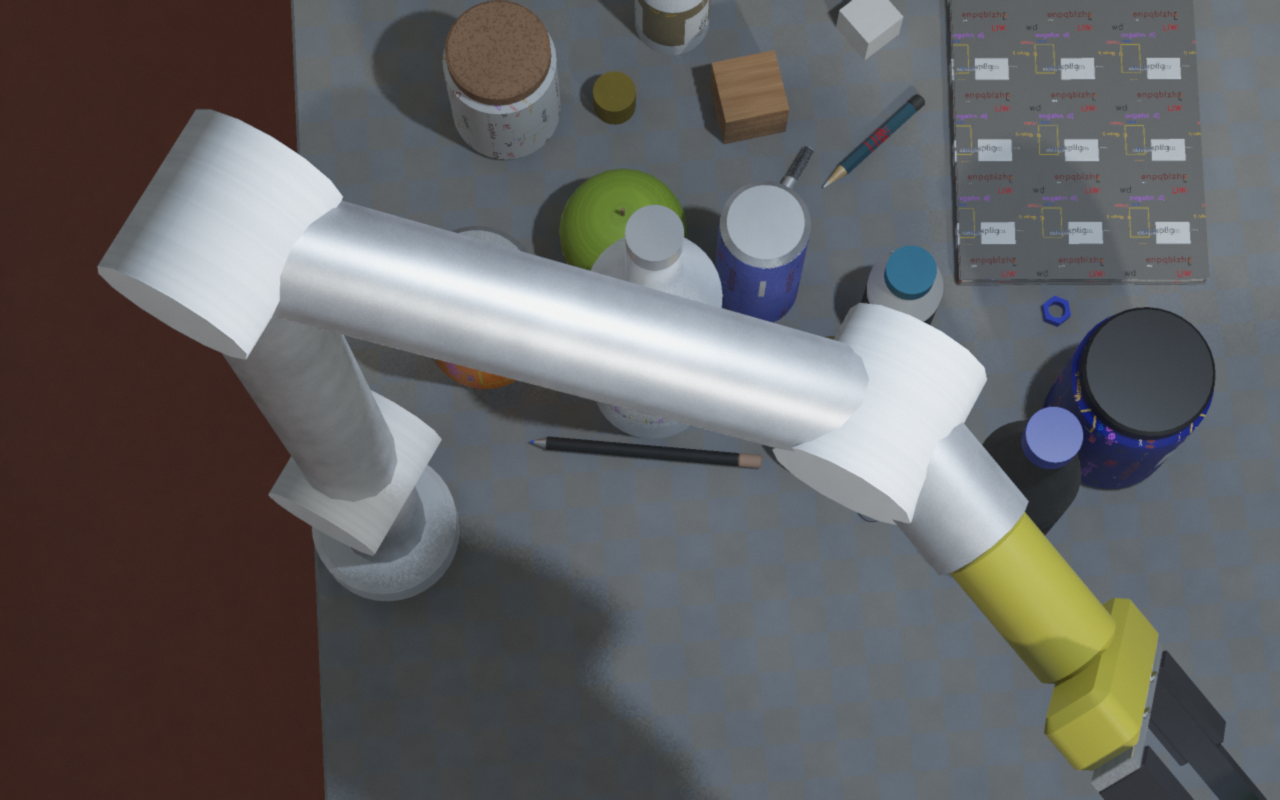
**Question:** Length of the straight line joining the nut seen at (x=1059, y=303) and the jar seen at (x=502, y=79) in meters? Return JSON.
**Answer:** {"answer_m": 0.38}

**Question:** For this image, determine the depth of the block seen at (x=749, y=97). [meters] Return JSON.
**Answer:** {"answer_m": 1.56}

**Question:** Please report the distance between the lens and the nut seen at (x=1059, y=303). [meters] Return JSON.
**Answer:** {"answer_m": 1.57}

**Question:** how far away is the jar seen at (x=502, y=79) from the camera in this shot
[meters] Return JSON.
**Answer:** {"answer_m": 1.50}

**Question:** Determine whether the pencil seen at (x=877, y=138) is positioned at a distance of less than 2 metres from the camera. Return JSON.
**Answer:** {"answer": true}

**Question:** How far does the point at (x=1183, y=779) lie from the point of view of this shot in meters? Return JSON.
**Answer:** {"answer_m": 1.50}

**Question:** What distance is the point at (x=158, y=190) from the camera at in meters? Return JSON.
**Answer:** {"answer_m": 0.95}

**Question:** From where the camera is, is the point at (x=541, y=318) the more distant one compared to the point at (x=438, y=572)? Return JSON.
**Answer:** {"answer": false}

